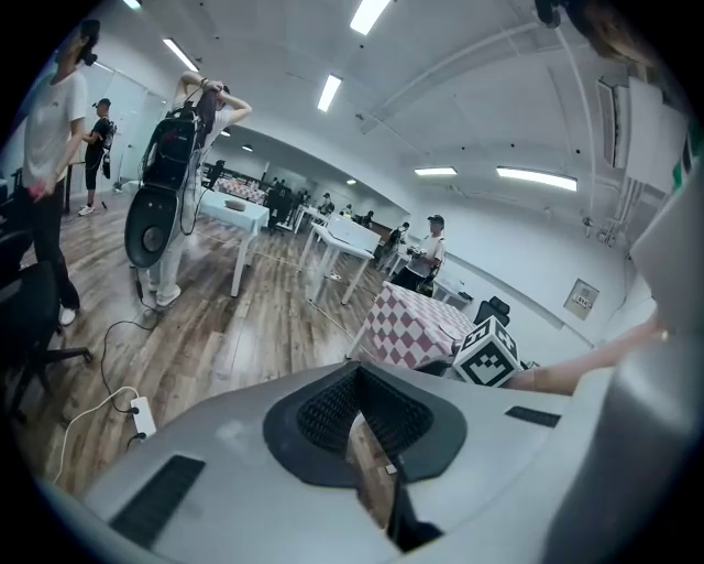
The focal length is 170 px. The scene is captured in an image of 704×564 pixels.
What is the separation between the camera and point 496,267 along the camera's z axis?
9.271 ft

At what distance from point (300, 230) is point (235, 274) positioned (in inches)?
159.44

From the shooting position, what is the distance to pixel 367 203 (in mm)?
5297

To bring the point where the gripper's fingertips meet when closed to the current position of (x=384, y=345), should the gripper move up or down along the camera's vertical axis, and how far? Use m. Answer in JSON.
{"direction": "down", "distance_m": 0.336}

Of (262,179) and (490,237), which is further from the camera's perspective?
(262,179)

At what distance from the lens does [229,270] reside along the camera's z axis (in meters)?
1.608

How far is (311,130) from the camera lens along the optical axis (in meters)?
3.150

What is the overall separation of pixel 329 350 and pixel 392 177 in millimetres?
4906

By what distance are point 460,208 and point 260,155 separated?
18.753ft

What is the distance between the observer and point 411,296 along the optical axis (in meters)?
1.160

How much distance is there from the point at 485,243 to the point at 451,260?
92.2 cm

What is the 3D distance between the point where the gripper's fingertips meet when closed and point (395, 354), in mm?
882

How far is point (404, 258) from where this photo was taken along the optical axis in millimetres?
4934

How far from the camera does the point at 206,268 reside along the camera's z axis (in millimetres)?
1425

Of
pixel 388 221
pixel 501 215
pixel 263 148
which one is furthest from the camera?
pixel 388 221

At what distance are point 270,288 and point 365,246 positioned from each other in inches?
48.90

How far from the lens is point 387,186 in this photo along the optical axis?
14.655 feet

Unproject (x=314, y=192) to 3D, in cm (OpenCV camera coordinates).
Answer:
(-130.4, -277.0, 466.3)

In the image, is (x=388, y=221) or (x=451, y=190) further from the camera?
(x=388, y=221)

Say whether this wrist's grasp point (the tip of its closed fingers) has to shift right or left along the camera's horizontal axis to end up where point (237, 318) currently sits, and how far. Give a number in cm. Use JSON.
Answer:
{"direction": "left", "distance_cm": 96.8}

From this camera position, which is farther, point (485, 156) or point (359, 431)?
point (485, 156)

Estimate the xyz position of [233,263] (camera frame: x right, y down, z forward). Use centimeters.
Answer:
(-150.2, -22.9, 176.5)

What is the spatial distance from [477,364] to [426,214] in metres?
5.497

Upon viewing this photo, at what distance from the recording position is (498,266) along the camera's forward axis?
9.137ft

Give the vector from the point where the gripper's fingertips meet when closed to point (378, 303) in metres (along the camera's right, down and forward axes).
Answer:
(0.149, 0.094, 1.049)

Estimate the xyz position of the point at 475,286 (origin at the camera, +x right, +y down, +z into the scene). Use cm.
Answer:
(258.5, 9.6, 317.7)

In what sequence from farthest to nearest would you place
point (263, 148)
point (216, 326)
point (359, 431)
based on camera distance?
point (263, 148)
point (216, 326)
point (359, 431)
